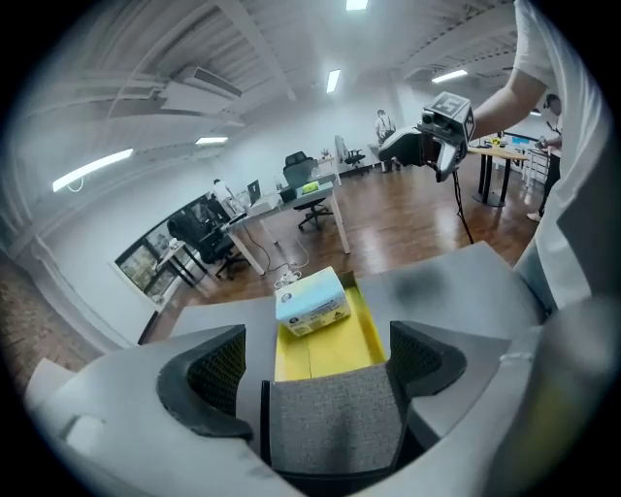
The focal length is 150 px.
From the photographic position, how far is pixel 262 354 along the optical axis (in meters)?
0.29

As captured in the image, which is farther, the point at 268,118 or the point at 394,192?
the point at 268,118

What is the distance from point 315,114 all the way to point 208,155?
10.500ft

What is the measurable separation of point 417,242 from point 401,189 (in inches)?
61.04

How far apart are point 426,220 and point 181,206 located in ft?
16.39

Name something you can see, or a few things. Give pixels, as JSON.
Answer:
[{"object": "grey textured panel", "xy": [335, 417]}]

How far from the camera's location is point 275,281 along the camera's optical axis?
1.62 m

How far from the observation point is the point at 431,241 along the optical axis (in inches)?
49.41

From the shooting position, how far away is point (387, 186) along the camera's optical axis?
2639 millimetres

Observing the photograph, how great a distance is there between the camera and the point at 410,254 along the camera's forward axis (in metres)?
1.24

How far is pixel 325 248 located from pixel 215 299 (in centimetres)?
164.4

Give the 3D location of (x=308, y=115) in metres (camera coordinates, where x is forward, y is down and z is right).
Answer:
(3.094, -3.619, -0.167)

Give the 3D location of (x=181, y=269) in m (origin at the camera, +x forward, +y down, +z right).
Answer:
(2.508, 0.422, -2.853)

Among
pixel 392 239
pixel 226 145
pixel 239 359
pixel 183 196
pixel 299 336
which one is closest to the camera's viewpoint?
pixel 239 359

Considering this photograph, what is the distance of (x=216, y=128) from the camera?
2.56m

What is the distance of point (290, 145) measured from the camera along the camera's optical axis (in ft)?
11.72

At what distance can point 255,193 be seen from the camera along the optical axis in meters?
1.61

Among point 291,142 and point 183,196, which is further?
point 291,142
